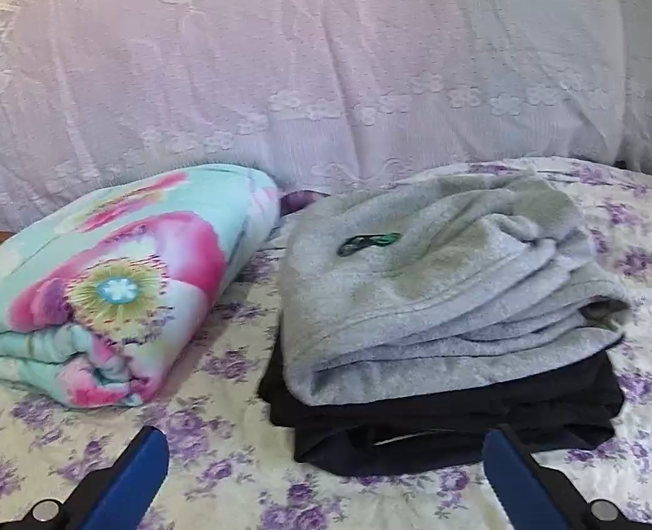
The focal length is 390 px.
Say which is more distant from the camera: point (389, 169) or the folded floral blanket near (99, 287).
Point (389, 169), I'd say.
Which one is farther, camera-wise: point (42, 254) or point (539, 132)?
Point (539, 132) is more distant.
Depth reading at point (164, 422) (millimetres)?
Point (164, 422) sits about 262 mm away.
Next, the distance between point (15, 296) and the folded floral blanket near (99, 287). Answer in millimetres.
Looks like 122 mm.
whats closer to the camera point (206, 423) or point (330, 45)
Point (206, 423) is closer to the camera.
